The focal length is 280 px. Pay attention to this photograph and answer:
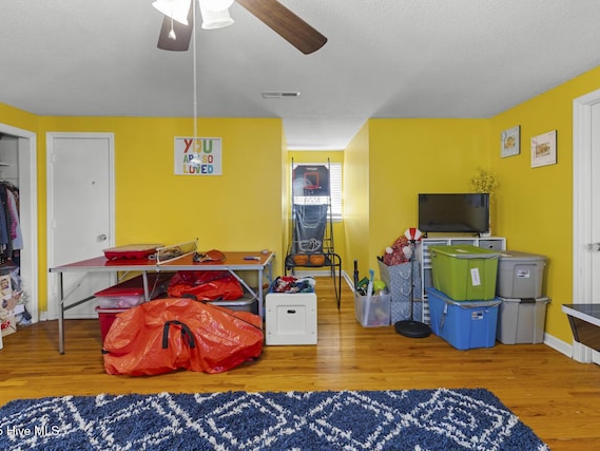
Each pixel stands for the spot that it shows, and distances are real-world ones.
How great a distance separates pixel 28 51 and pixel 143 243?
6.52 ft

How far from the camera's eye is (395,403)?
5.86 ft

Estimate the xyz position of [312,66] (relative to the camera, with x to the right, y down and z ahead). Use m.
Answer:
(0.10, -1.24, 2.20)

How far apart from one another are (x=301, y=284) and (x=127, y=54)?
7.72ft

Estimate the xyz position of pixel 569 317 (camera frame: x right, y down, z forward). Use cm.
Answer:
(112, 38, 117)

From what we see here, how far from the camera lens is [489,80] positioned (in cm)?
243

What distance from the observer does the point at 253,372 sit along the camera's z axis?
2184mm

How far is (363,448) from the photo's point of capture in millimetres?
1460

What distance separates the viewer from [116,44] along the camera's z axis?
191cm

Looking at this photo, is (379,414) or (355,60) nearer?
(379,414)

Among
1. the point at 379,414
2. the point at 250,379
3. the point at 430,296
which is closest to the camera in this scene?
the point at 379,414

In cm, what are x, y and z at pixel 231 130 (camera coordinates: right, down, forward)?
(-81, -113, 336)

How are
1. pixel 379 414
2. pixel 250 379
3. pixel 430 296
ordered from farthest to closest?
pixel 430 296
pixel 250 379
pixel 379 414

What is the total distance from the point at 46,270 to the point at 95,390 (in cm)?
208

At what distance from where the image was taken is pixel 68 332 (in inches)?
117

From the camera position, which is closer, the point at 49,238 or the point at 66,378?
the point at 66,378

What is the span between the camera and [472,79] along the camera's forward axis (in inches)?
94.9

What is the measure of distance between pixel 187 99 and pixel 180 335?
221cm

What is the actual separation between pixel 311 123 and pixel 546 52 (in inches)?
88.3

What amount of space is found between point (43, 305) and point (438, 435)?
4152 mm

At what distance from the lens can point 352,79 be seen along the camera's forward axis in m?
2.41

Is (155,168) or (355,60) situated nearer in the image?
(355,60)

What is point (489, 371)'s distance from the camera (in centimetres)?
217
